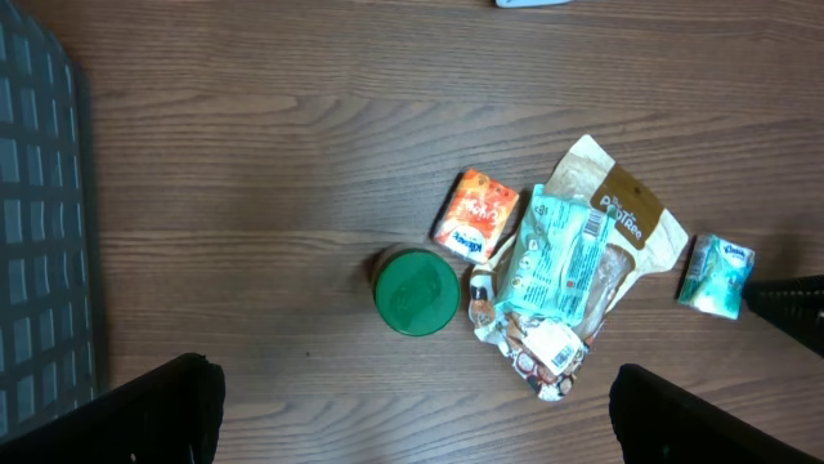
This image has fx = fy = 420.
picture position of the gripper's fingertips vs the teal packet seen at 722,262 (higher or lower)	lower
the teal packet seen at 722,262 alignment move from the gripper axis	0.307 meters to the right; 0.135 meters down
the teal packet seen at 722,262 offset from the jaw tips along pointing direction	0.287 meters
